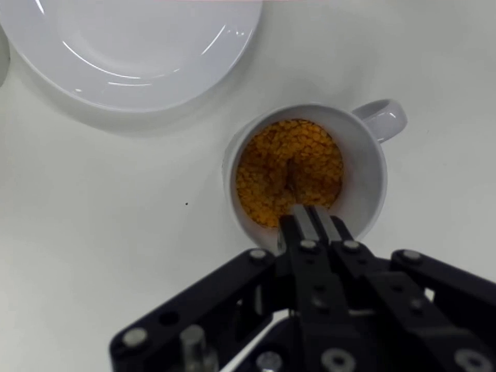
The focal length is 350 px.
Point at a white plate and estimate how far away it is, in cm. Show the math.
Location: (133, 55)
Edge pixels: (22, 56), (239, 56)
Apparent span = 239 - 22 = 217 px
Actual span ≈ 15.4 cm
Depth = focal length · actual span / apparent span = 350 · 15.4 / 217 = 24.8 cm
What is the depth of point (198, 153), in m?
0.28
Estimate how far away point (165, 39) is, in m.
0.26
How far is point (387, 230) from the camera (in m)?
0.30
